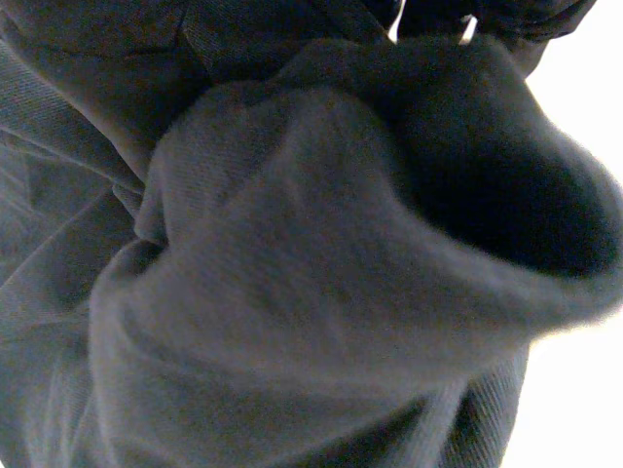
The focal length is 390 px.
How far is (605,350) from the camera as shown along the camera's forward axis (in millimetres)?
514

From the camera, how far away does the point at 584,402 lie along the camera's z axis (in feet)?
1.655
